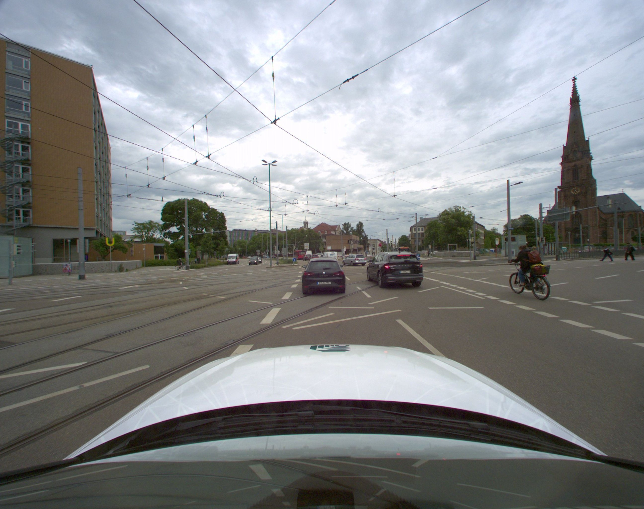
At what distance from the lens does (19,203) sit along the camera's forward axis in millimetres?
38956

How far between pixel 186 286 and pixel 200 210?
6996 cm

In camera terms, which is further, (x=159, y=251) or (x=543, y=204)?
(x=159, y=251)

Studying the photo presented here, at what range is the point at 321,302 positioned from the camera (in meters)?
7.79

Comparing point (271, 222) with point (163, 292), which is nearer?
point (163, 292)

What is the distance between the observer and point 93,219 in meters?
45.8

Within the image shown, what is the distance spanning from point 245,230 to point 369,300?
35.3m

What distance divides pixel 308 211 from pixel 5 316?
694 inches

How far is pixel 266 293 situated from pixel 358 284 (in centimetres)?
452

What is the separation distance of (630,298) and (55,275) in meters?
42.8

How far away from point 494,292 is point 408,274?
298 cm

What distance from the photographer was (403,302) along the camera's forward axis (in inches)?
292

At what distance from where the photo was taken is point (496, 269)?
747 inches

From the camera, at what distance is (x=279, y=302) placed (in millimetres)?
8131

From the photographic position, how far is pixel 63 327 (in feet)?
18.4

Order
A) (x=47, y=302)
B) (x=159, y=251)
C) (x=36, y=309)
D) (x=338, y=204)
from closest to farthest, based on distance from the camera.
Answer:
(x=36, y=309) < (x=47, y=302) < (x=338, y=204) < (x=159, y=251)

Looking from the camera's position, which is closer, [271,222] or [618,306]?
[618,306]

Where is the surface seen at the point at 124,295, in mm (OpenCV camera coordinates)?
(-8662, 1790, 10348)

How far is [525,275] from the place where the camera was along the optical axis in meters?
7.84

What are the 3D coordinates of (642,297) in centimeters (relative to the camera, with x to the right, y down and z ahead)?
(963, 135, 735)

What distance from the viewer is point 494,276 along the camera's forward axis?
13.3 m

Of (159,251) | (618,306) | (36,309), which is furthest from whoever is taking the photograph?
(159,251)

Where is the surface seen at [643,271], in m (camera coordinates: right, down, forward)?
(18.81, 1.09, 14.29)
